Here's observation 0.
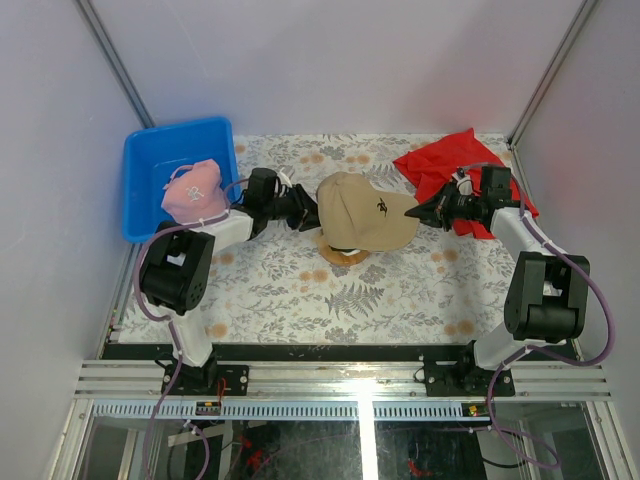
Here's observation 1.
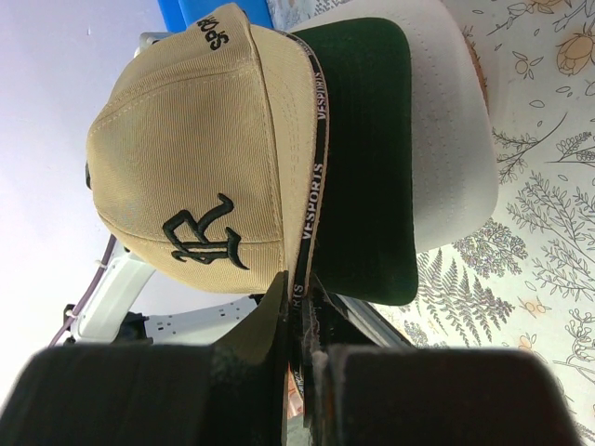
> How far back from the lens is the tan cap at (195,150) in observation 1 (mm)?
183
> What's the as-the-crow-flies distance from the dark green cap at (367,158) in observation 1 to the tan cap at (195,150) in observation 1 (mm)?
86
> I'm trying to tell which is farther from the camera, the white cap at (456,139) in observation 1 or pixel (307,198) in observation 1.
white cap at (456,139) in observation 1
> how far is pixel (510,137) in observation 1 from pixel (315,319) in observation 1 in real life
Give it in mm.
207
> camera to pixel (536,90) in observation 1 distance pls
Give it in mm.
204
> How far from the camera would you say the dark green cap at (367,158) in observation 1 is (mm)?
174
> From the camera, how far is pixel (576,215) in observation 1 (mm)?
206
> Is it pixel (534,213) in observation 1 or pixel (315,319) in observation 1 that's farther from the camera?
pixel (534,213) in observation 1
